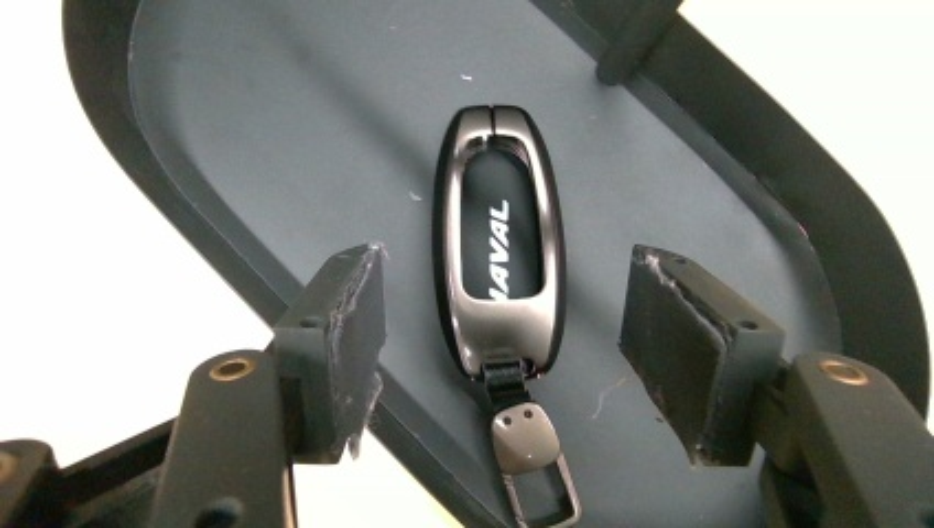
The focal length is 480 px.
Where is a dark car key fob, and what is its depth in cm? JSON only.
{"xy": [496, 240], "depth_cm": 15.2}
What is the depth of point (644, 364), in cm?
9.7
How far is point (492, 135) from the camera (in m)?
0.157
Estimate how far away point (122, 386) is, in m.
0.155
